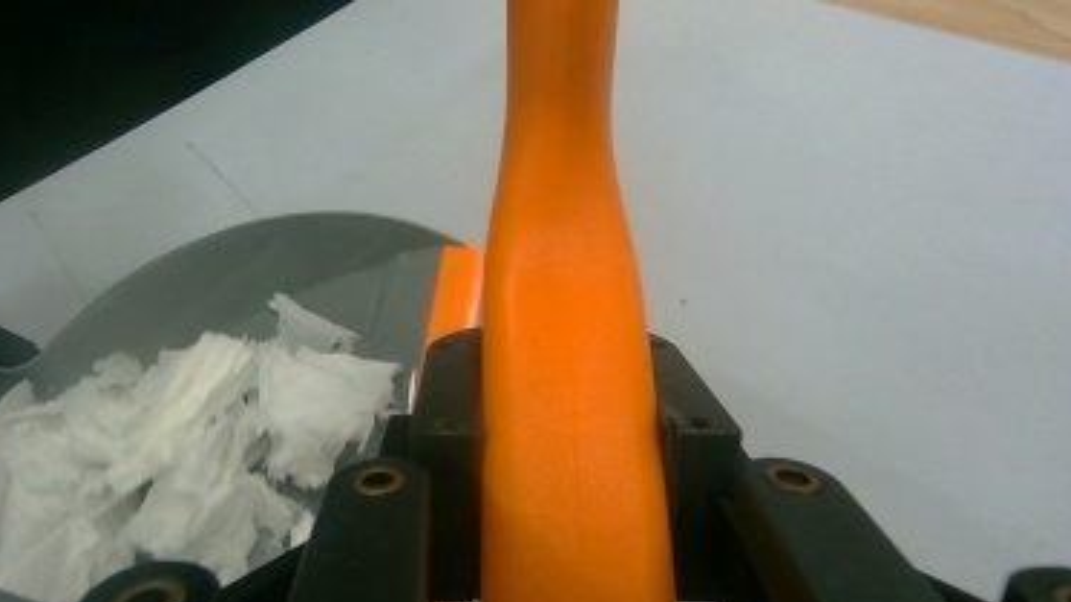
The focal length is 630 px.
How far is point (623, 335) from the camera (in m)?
0.09
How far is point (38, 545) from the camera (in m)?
0.17
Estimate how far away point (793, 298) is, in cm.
23.3
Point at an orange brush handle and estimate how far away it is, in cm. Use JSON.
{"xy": [580, 577], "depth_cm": 7.1}
